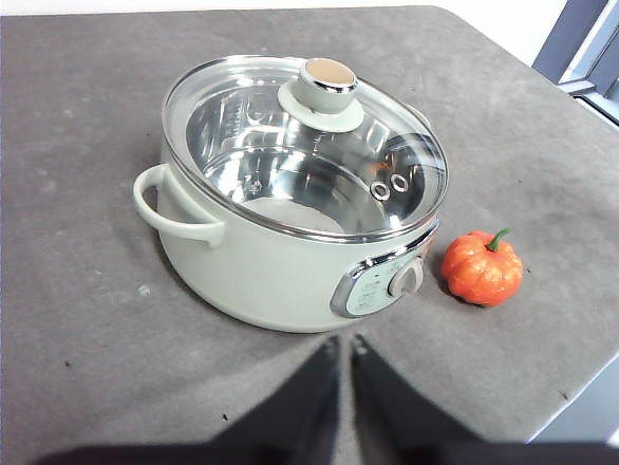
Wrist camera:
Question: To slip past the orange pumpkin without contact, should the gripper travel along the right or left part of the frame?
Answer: Left.

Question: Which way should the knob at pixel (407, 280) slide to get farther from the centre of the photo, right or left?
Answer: Right.

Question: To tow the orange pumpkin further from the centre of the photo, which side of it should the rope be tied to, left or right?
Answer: Right.

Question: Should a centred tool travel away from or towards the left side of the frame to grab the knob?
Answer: Away from.

